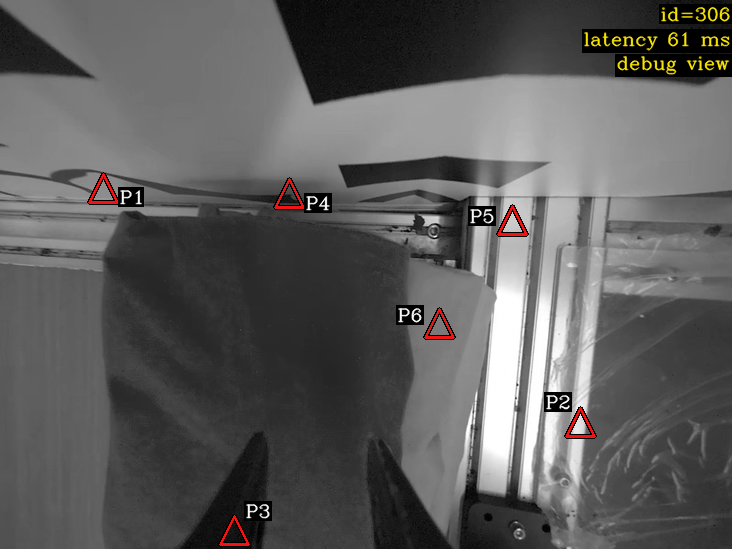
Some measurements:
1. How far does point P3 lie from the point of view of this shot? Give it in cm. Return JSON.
{"answer_cm": 5.7}
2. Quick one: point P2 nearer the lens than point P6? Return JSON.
{"answer": false}
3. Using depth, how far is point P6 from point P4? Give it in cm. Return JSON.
{"answer_cm": 13.4}
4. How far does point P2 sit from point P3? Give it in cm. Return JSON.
{"answer_cm": 26.9}
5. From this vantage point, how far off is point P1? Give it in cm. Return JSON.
{"answer_cm": 21.3}
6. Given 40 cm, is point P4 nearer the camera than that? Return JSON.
{"answer": true}
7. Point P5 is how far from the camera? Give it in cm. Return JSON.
{"answer_cm": 24.5}
